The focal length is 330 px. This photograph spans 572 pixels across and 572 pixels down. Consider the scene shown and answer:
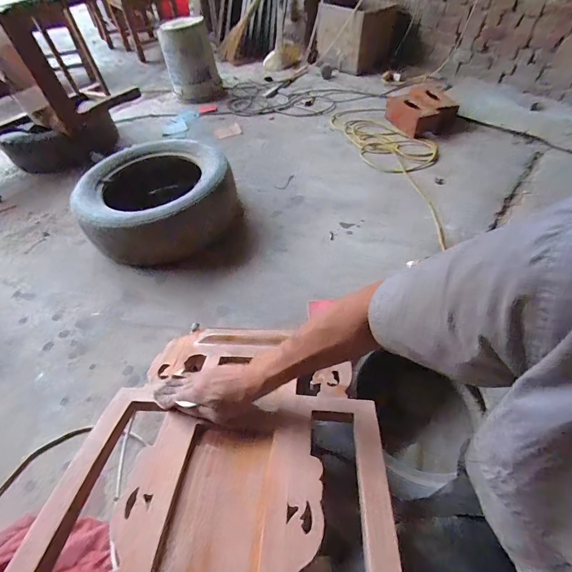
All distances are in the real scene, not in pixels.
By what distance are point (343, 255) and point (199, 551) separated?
0.82 m

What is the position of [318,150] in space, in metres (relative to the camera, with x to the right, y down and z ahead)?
(0.132, -0.555, 1.374)

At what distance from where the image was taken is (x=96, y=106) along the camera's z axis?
154.0cm

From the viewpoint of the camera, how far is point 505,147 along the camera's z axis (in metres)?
1.35

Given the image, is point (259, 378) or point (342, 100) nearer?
point (259, 378)

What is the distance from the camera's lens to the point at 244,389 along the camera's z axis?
0.48m

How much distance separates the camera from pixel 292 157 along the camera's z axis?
1.34 metres

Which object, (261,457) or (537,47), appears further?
(537,47)

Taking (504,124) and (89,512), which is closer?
(89,512)

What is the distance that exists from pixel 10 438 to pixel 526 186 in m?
1.66

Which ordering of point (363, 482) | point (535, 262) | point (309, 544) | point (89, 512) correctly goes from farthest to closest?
point (89, 512)
point (363, 482)
point (309, 544)
point (535, 262)

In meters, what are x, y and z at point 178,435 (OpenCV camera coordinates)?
(-0.159, 0.221, 0.495)

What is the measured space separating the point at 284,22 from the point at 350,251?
1.71 meters

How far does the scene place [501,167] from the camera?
4.249ft

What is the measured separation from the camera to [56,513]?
443 millimetres

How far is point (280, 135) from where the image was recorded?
143.1cm

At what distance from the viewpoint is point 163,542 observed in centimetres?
39.7

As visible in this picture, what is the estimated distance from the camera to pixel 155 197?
136.0 cm

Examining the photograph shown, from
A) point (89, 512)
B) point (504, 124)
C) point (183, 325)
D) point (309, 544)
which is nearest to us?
point (309, 544)

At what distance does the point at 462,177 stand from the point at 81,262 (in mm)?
1363

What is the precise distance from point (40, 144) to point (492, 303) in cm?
182.1

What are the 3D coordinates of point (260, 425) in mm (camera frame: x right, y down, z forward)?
(-37, 205, 492)

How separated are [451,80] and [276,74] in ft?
3.02
